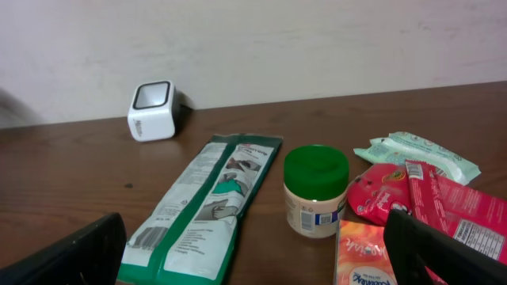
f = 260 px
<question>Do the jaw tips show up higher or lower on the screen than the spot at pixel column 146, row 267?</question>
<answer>higher</answer>
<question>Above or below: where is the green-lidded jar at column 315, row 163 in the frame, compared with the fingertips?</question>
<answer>above</answer>
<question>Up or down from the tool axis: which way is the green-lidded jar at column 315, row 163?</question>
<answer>down</answer>
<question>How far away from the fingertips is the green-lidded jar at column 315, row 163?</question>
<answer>6.9 in</answer>
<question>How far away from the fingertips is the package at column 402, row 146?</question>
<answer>13.3 in</answer>
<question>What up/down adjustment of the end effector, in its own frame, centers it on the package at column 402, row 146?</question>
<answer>down: 3.3 in</answer>
